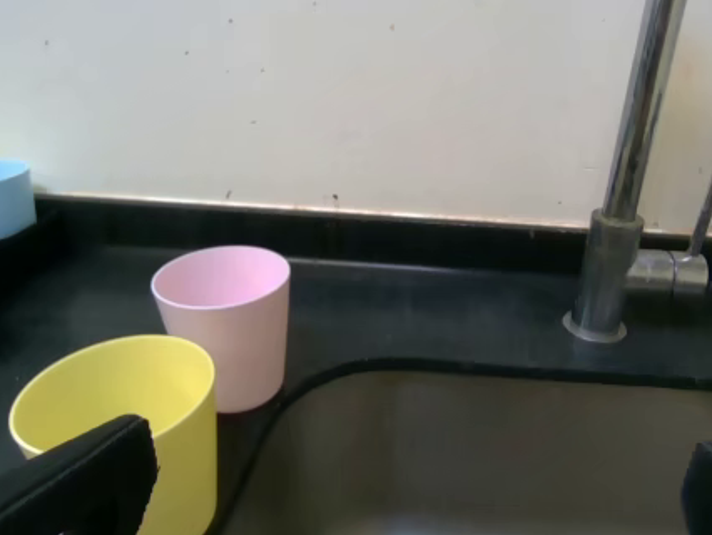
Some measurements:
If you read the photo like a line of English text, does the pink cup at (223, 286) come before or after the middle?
before

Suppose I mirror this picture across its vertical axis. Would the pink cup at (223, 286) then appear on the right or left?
right

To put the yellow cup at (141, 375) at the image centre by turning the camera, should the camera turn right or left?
left

